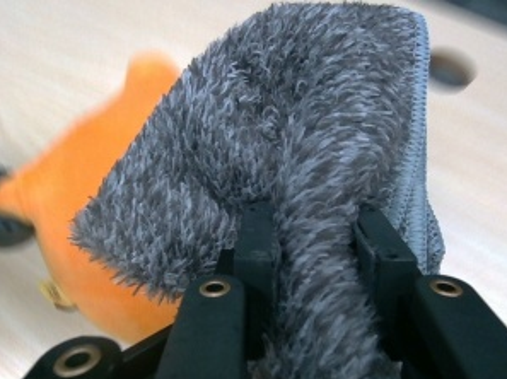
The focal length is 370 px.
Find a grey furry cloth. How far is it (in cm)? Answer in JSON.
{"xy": [284, 125], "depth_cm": 11.8}
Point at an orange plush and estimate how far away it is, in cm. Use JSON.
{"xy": [40, 195], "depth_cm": 15.7}
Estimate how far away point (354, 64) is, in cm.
11.6
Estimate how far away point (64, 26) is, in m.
0.336
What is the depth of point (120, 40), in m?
0.330
